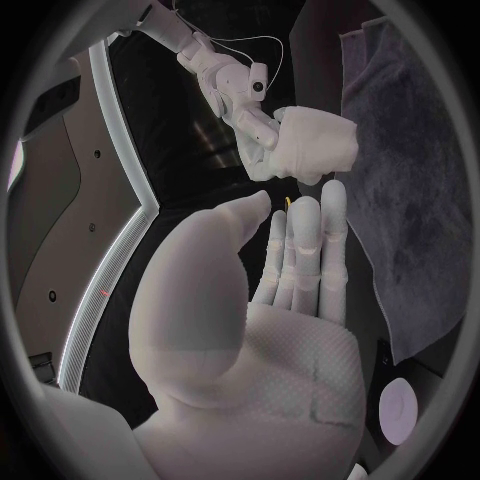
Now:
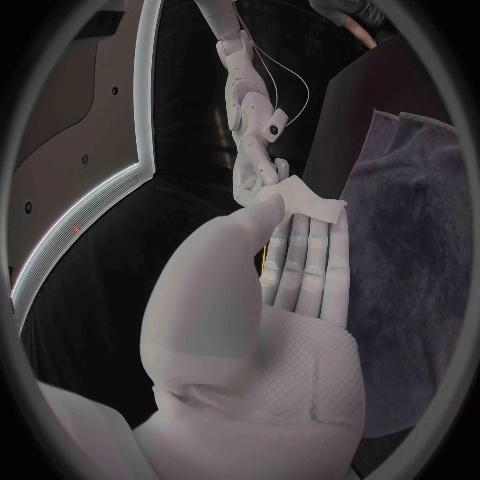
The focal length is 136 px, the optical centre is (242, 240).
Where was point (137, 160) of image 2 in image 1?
[140, 204]
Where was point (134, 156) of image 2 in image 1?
[136, 202]
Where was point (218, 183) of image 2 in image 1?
[221, 185]
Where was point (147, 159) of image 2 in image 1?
[148, 198]
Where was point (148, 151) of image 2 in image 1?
[147, 191]
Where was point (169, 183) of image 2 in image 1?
[176, 209]
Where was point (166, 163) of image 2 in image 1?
[167, 193]
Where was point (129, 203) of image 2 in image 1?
[145, 245]
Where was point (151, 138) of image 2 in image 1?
[145, 178]
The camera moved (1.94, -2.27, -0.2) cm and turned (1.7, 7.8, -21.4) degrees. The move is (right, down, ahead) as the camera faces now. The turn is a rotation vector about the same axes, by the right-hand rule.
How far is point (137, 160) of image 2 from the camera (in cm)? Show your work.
In image 1: (140, 204)
Lens distortion: too large to triangulate
Depth by eye ≈ 114.6 cm
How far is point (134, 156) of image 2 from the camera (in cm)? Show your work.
In image 1: (136, 202)
Lens distortion: too large to triangulate
Depth by eye ≈ 109.7 cm
